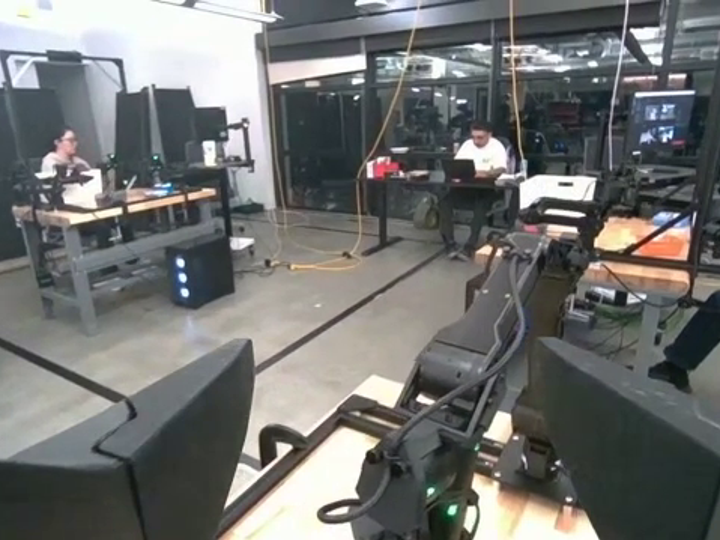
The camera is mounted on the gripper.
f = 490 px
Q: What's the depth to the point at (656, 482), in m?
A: about 0.07 metres
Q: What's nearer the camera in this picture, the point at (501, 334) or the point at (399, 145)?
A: the point at (501, 334)
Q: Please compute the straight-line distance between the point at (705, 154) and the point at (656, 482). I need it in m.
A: about 2.17 metres
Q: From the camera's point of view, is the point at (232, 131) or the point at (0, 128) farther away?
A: the point at (232, 131)
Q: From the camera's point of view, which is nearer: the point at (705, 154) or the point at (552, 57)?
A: the point at (705, 154)
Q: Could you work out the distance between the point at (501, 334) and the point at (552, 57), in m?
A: about 4.64 metres
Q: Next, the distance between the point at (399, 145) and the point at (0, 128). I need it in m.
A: about 3.65 metres
